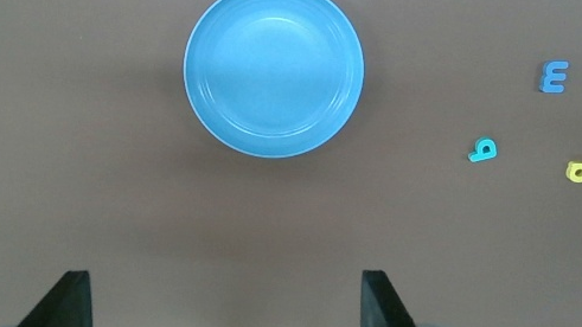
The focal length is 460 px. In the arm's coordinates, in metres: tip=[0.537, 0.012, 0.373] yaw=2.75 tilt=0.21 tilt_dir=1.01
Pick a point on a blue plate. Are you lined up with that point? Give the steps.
Blue plate: pixel (274, 57)
Going straight down, the gripper lands at: (258, 67)
Error right in the picture ≈ 0.019 m
Error up in the picture ≈ 0.010 m
Picture right, in the arm's axes = (cos(yaw), sin(yaw)) = (cos(2.75), sin(2.75)) = (-0.924, 0.382)
Picture up, in the arm's axes = (-sin(yaw), cos(yaw)) = (-0.382, -0.924)
Move = error right · picture right + error up · picture up = 0.019 · (-0.924, 0.382) + 0.010 · (-0.382, -0.924) = (-0.021, -0.002) m
Goal = tip + move = (0.537, 0.012) + (-0.021, -0.002) = (0.516, 0.010) m
Length of the move = √((-0.021)² + (-0.002)²) = 0.021 m
Lined up (within 0.02 m)? 0.021 ≥ 0.02, so no
